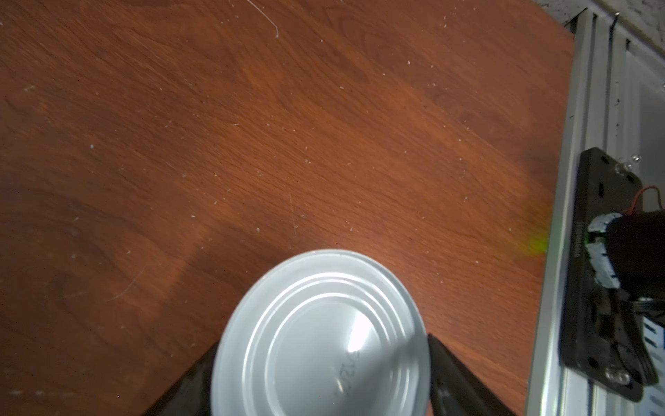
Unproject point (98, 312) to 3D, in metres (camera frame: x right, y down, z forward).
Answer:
(-0.112, 0.044, 0.114)

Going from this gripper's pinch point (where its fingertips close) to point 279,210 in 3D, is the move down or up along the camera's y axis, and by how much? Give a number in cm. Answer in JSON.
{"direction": "up", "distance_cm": 5.4}

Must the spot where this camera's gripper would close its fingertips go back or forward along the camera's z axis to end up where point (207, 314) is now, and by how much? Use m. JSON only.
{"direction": "forward", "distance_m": 0.031}

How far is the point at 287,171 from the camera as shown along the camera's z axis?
155 mm

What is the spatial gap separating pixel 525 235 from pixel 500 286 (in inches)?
2.05

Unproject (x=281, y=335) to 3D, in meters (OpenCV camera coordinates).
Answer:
(-0.015, 0.036, 0.076)

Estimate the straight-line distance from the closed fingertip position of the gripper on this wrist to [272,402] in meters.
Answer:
0.03

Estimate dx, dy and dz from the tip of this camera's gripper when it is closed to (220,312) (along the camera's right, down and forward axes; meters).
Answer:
(-0.057, -0.002, 0.033)

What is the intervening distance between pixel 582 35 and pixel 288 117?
0.40 m

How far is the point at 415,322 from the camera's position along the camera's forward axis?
8.7 centimetres

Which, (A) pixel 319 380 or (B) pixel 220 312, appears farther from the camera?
(B) pixel 220 312

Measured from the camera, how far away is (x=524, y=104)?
23.6 cm

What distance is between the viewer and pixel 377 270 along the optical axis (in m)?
0.09

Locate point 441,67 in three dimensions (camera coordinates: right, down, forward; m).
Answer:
(0.106, -0.129, 0.216)

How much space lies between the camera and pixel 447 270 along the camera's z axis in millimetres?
170

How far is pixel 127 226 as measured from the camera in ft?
0.41

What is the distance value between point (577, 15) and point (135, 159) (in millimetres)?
543

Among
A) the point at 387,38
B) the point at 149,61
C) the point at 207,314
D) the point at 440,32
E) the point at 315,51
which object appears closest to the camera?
the point at 207,314

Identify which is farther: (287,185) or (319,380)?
(287,185)

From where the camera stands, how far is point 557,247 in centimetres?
20.3

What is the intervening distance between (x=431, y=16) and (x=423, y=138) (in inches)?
5.11

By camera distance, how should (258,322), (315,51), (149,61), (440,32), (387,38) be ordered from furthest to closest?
(440,32) → (387,38) → (315,51) → (149,61) → (258,322)

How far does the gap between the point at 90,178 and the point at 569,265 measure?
0.35m

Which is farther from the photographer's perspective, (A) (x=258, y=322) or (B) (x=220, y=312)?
(B) (x=220, y=312)

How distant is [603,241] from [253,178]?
28.3cm

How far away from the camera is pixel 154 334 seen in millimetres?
118

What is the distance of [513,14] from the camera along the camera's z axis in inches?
10.43
